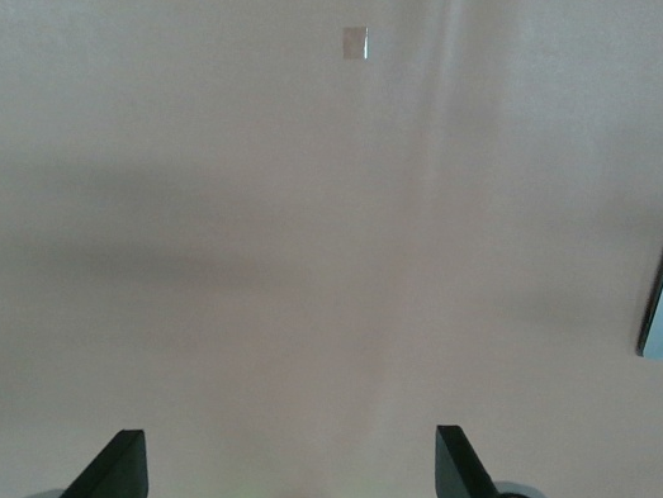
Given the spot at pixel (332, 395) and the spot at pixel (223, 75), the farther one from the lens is the spot at pixel (332, 395).
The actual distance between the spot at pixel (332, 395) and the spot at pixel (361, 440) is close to 8 cm.
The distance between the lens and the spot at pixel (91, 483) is 12 cm.
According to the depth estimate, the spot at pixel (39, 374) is 59 cm from the camera.
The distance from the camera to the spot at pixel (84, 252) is 54 cm.
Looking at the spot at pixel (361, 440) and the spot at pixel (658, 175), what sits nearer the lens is the spot at pixel (658, 175).
